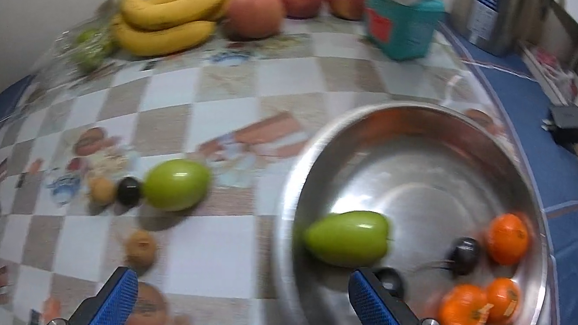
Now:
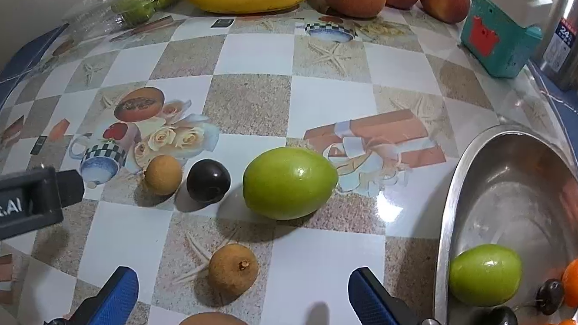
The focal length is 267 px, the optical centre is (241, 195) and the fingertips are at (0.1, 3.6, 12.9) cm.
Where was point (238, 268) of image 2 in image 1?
[139, 244]
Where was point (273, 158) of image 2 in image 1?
[158, 169]
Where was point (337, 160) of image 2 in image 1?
[218, 163]
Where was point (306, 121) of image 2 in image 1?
[200, 138]
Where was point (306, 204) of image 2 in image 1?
[184, 197]
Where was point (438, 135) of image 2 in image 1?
[313, 127]
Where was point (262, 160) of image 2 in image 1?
[155, 170]
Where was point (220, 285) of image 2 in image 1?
[132, 259]
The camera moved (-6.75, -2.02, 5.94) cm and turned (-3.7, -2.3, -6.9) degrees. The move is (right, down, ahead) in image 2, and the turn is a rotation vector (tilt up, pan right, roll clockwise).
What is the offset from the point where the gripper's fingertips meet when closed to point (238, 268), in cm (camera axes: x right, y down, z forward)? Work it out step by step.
In image 1: (139, 244)
Lens distortion: too large to triangulate
Estimated depth: about 12.7 cm
Right of the camera = (x - centre x) * depth / focal length = (238 - 241) * 12.7 / 267 = -0.1 cm
Down from the camera = (y - centre y) * depth / focal length = (268 - 195) * 12.7 / 267 = 3.5 cm
Offset = (right, down, depth) - fingertips = (-0.1, 3.5, 12.7) - (0.1, 3.6, 12.9) = (-0.2, -0.1, -0.2) cm
Between the fingers? yes
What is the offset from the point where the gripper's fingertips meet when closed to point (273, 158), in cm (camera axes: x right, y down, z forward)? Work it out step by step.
In image 1: (158, 169)
Lens distortion: small
With the camera's turn undone = (158, 169) rotated by (3.7, 2.3, 6.9) degrees = (174, 143)
Parallax in x = 174 - 273 = -99 px
Pixels from centre = 174 - 241 = -67 px
Depth = (focal length * move right - pixels from centre * move ahead) / parallax = (267 * (-6.75) - (-67) * 5.94) / (-99) = (-1802.25 - (-397.98)) / (-99) = -1404.27 / (-99) = 14.2 cm
Right of the camera = (x - centre x) * depth / focal length = (273 - 241) * 14.2 / 267 = 1.7 cm
Down from the camera = (y - centre y) * depth / focal length = (158 - 195) * 14.2 / 267 = -2.0 cm
Offset = (right, down, depth) - fingertips = (1.7, -2.0, 14.2) - (0.1, 3.6, 12.9) = (1.6, -5.6, 1.3) cm
Between the fingers? no
